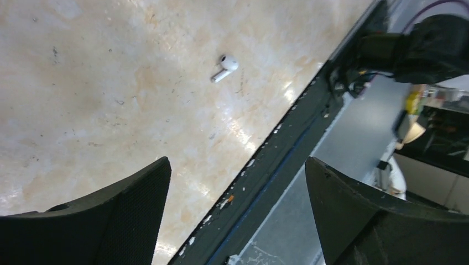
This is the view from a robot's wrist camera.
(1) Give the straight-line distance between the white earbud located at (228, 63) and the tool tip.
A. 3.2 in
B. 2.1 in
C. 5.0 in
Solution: C
